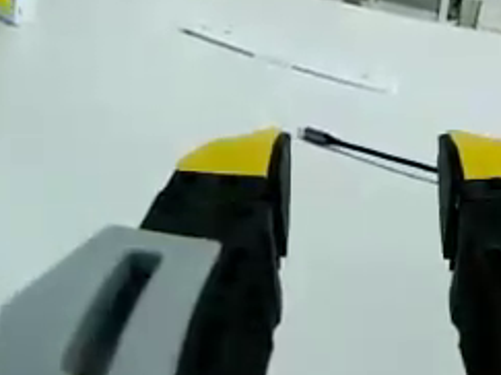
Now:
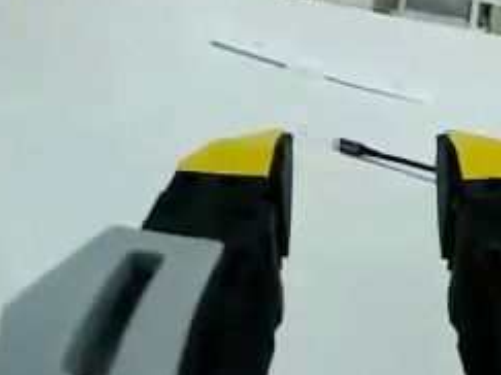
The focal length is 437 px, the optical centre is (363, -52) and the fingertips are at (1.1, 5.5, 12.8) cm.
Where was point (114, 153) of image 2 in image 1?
[88, 142]
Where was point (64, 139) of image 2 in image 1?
[40, 127]
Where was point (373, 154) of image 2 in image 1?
[339, 144]
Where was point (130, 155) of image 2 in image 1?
[106, 145]
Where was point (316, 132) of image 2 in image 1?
[293, 125]
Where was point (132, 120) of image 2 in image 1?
[105, 108]
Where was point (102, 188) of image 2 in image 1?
[81, 180]
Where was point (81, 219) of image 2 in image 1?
[62, 215]
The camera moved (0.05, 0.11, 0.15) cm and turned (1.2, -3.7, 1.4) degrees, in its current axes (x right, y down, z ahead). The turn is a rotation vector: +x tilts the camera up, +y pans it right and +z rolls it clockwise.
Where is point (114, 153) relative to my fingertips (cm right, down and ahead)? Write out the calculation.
Match in image 1: (88, 142)
Lens distortion: too large to triangulate
Depth ≈ 23.1 cm
Right of the camera ≈ -16.5 cm
Down from the camera ≈ 13.6 cm
From the fingertips = (right, down, depth) - fingertips = (-16.5, 13.6, 23.1) - (1.1, 5.5, 12.8) = (-17.6, 8.1, 10.3) cm
Is that point where the fingertips would close? no
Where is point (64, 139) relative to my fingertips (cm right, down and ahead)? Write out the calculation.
Match in image 1: (40, 127)
Lens distortion: too large to triangulate
Depth ≈ 22.5 cm
Right of the camera ≈ -20.4 cm
Down from the camera ≈ 13.0 cm
From the fingertips = (right, down, depth) - fingertips = (-20.4, 13.0, 22.5) - (1.1, 5.5, 12.8) = (-21.5, 7.5, 9.7) cm
Is that point where the fingertips would close? no
